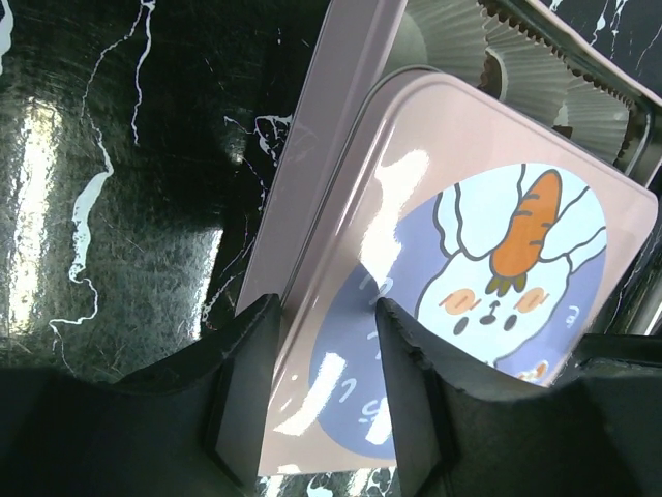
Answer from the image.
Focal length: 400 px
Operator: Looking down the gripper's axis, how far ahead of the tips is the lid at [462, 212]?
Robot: About 0.027 meters along the axis.
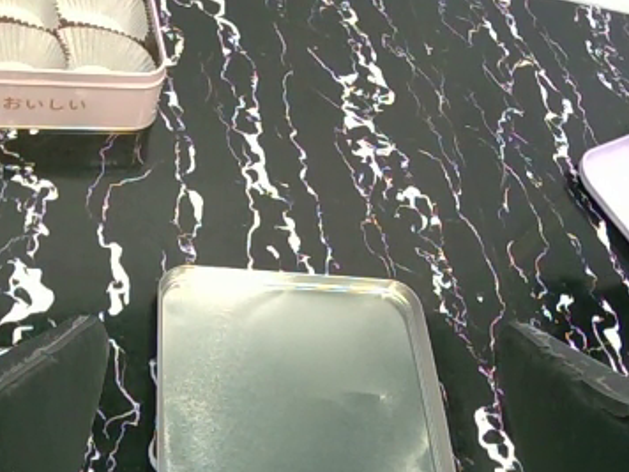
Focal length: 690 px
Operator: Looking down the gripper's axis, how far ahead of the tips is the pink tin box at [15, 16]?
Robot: About 0.365 meters along the axis.
